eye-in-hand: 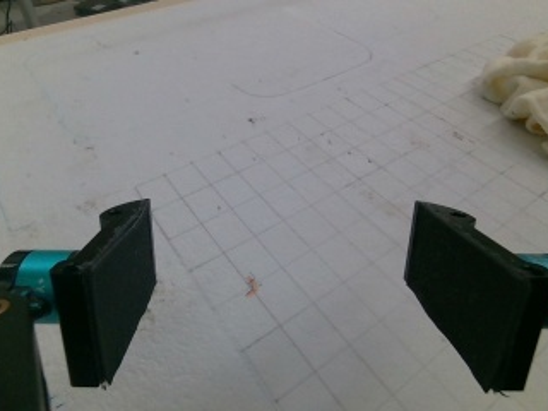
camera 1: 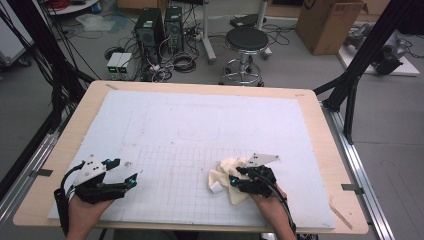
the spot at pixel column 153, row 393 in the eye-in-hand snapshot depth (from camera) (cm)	14.4
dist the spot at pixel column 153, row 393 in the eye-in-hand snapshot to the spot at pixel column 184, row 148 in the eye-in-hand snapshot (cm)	15.5
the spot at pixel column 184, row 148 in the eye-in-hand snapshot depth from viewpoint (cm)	24.9
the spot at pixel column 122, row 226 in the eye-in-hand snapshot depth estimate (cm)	8.3
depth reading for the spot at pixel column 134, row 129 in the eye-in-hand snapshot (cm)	26.0
